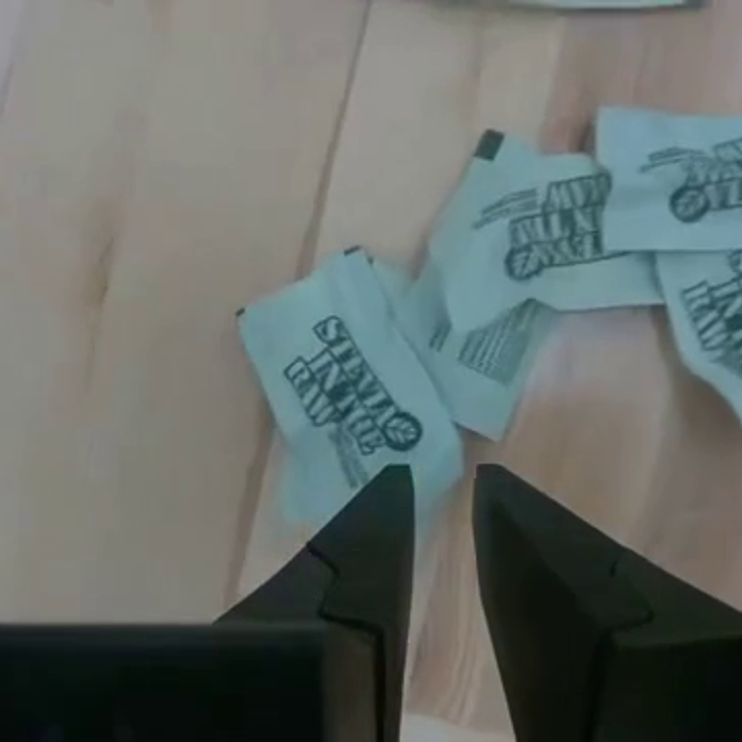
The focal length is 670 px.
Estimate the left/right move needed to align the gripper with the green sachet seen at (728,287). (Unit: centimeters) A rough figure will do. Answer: 7 centimeters to the right.
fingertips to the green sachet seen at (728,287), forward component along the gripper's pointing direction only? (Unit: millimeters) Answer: 52 millimeters.
